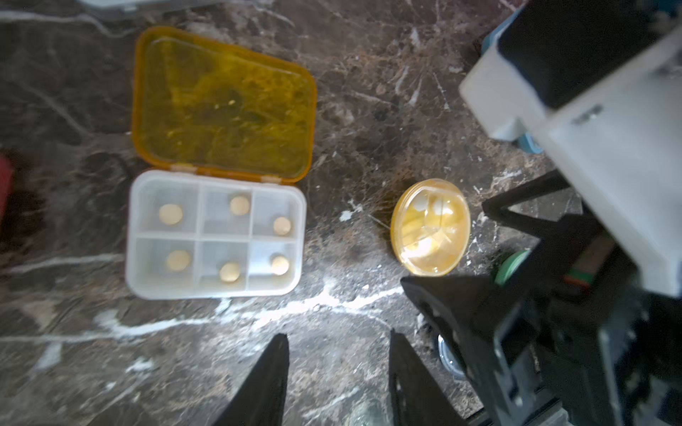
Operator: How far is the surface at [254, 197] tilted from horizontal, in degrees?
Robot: Approximately 39 degrees
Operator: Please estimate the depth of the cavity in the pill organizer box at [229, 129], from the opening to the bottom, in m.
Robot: Approximately 0.014 m
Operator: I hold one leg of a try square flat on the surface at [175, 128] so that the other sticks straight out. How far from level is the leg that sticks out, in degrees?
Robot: Approximately 88 degrees
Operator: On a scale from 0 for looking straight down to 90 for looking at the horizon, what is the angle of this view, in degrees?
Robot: Approximately 22 degrees
